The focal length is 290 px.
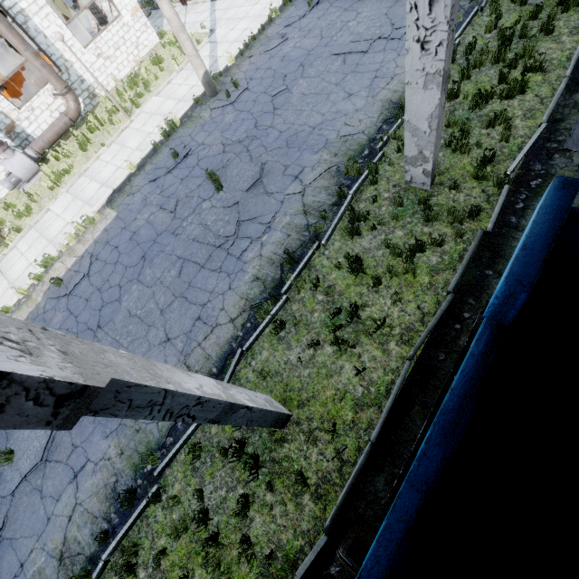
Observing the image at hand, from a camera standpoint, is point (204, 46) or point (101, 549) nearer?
point (101, 549)

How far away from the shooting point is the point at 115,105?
14.2 meters

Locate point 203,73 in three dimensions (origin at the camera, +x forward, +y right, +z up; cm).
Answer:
(1109, -331, 826)

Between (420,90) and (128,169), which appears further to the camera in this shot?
(128,169)

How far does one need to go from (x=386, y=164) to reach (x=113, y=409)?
7.60 metres

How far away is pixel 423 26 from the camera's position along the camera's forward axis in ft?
13.6

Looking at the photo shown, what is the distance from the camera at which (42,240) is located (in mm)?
11375

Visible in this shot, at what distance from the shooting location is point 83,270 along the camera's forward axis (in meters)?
9.56

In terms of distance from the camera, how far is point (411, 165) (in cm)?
632

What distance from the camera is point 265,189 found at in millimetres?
8422

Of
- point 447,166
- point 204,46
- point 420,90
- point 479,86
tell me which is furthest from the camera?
point 204,46

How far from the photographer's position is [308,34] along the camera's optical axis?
11.5 meters

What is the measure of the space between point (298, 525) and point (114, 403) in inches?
165

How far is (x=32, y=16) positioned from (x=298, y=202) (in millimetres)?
16181

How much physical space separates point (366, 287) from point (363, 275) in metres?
0.30

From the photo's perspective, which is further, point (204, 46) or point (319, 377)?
point (204, 46)

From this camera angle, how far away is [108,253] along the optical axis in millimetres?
9586

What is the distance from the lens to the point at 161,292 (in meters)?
8.00

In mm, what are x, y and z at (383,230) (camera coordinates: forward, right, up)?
(6551, 2119, 1341)

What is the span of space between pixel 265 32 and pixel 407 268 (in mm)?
13476

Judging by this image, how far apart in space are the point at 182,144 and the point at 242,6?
402 inches

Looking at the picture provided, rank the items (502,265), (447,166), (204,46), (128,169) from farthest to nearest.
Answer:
1. (204,46)
2. (128,169)
3. (447,166)
4. (502,265)

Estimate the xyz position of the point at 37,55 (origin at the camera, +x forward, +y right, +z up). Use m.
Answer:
(12.70, -11.05, 10.26)
